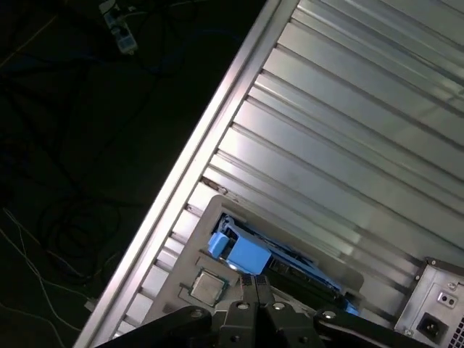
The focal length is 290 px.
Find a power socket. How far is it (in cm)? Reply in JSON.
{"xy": [435, 319], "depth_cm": 32.1}
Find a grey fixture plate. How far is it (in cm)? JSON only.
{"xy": [210, 217], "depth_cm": 35.4}
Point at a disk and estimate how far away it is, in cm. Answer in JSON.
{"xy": [250, 254], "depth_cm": 20.4}
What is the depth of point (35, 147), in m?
1.172
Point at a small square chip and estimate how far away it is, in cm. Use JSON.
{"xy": [206, 287], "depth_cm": 34.0}
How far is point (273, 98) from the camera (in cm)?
37.0
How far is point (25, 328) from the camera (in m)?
1.171
